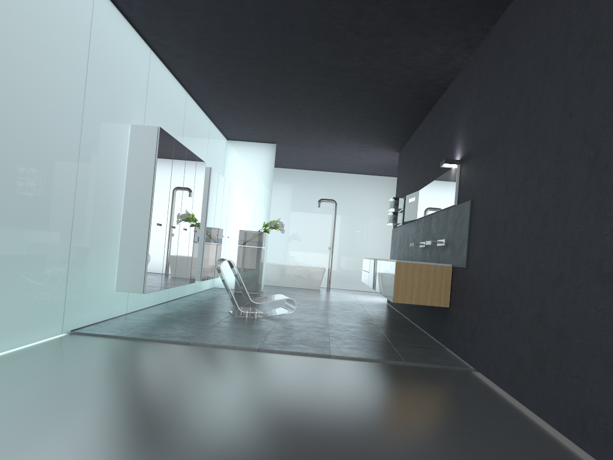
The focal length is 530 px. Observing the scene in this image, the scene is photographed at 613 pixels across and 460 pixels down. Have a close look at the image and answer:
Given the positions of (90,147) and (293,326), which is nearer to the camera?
(90,147)

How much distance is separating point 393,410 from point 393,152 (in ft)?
33.6

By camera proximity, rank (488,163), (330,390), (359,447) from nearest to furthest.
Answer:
1. (359,447)
2. (330,390)
3. (488,163)

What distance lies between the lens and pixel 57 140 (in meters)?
5.19

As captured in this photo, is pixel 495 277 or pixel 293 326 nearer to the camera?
pixel 495 277

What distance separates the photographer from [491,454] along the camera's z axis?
10.3ft

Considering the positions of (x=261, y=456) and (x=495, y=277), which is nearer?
(x=261, y=456)

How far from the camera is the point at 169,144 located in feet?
24.5

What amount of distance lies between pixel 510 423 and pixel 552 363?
1.72ft

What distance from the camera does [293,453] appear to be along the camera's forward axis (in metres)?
2.88

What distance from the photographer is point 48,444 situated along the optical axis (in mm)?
2729

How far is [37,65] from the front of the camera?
15.6ft

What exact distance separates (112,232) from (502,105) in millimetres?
4822

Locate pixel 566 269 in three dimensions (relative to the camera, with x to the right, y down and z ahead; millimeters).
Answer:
(1810, 192, 3693)

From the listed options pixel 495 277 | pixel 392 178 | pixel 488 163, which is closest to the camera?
pixel 495 277

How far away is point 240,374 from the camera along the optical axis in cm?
459

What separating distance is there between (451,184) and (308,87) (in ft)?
9.81

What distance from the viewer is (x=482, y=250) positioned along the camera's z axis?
567 cm

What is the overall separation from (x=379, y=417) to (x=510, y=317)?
1734 mm

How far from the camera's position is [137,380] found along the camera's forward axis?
4.11 metres

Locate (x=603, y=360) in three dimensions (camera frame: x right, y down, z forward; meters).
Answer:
(1.75, 0.70, 3.13)

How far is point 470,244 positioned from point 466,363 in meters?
1.35

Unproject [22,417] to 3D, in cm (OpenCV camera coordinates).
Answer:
(-165, 102, 309)
